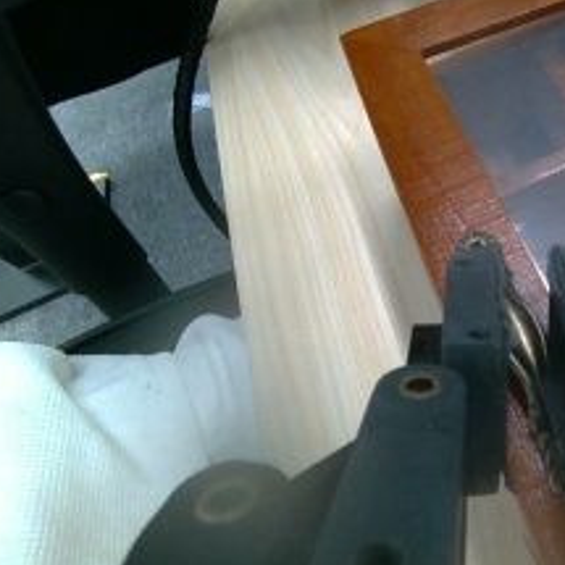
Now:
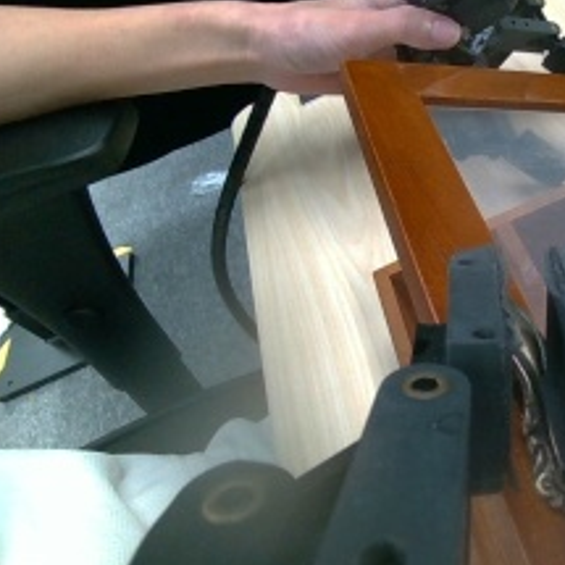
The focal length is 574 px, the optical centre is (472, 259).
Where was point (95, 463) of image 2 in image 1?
[38, 355]
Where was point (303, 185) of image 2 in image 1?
[279, 38]
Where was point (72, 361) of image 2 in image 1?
[48, 290]
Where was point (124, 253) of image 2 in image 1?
[100, 178]
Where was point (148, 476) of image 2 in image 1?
[105, 375]
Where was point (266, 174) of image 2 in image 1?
[235, 30]
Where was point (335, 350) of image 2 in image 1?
[319, 214]
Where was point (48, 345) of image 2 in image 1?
[23, 274]
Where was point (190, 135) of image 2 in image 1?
[163, 54]
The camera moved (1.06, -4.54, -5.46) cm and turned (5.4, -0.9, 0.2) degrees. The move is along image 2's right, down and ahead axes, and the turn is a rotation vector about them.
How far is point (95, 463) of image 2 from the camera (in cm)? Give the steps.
Same point in image 1: (38, 355)
Lens distortion: small
With the camera's turn undone = (38, 355) rotated by (-5.4, 0.9, -0.2) degrees = (44, 412)
Parallax in x = 44 - 95 = -51 px
Pixels from centre = 44 - 472 = -428 px
Depth = (focal length * move right - pixels from centre * move ahead) / parallax = (574 * 1.06 - (-428) * (-5.46)) / (-51) = (608.44 - 2336.88) / (-51) = -1728.44 / (-51) = 33.9 cm
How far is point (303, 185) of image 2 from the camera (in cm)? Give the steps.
Same point in image 1: (279, 38)
Lens distortion: small
With the camera's turn undone = (279, 38) rotated by (-5.4, 0.9, -0.2) degrees = (294, 100)
Parallax in y = 100 - 185 = -85 px
Pixels from centre = 100 - 259 = -159 px
Depth = (focal length * move down - pixels from centre * move ahead) / parallax = (574 * (-4.54) - (-159) * (-5.46)) / (-85) = (-2605.96 - 868.14) / (-85) = -3474.1 / (-85) = 40.9 cm
